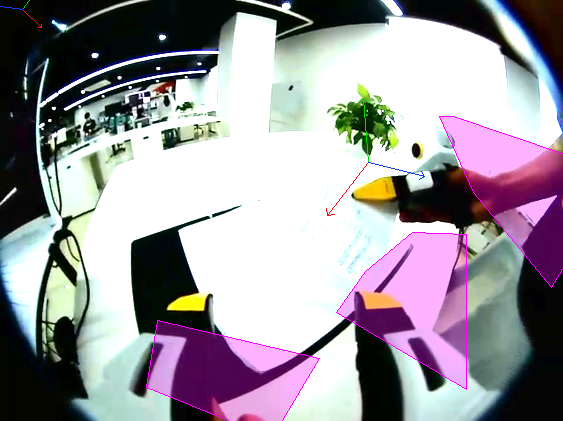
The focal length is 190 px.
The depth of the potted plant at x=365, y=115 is 78.8 centimeters.
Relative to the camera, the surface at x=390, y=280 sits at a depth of 25.2 centimeters.
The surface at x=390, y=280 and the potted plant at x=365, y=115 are 84.1 centimeters apart.
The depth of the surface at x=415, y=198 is 17.3 centimeters.
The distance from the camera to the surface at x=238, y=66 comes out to 205.7 centimeters.
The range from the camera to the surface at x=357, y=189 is 20.3 centimeters.
